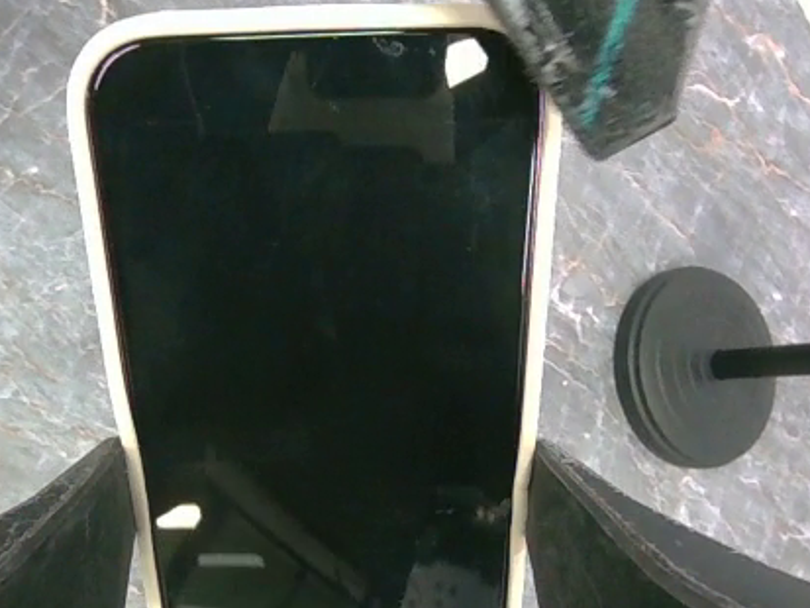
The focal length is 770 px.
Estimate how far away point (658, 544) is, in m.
0.093
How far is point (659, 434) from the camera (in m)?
0.403
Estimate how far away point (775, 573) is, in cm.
8.3
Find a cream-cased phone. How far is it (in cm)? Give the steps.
Pixel: (320, 330)
Opposite edges: (110, 389), (542, 373)
Size in pixels = sqrt((542 - 110)**2 + (389 - 373)**2) = 432 px
True size ~ 7.4 cm
Distance = focal length * true size / size in pixels = 770 * 7.4 / 432 = 13.2 cm
